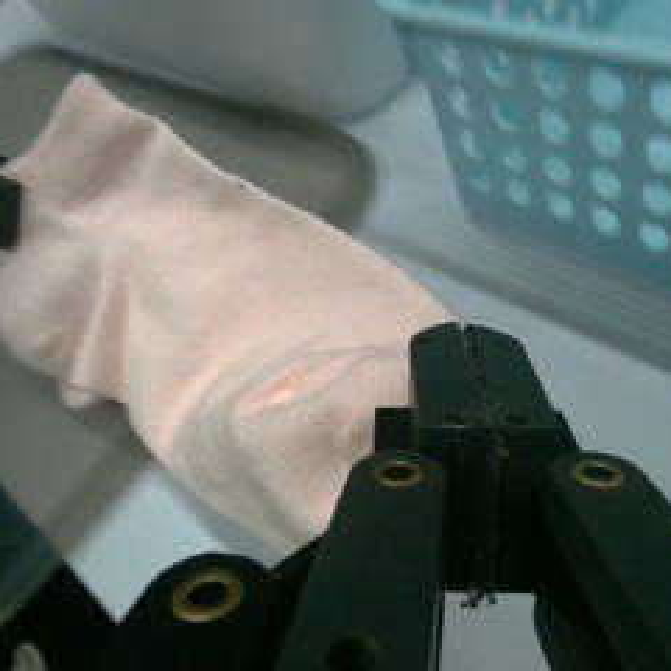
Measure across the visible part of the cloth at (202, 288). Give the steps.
Actual size ≈ 7.5 cm
Edges: (127, 408), (263, 193)
Apparent size = √((263 - 127)² + (408 - 193)²) = 254 px
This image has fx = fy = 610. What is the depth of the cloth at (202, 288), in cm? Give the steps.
Distance from the camera = focal length × actual size / apparent size = 610 × 7.5 / 254 = 18.0 cm
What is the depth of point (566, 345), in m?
0.185
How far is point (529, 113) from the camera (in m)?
0.162
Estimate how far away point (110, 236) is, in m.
0.180
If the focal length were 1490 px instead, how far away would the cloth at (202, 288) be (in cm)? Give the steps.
Distance from the camera = focal length × actual size / apparent size = 1490 × 7.5 / 254 = 44.0 cm
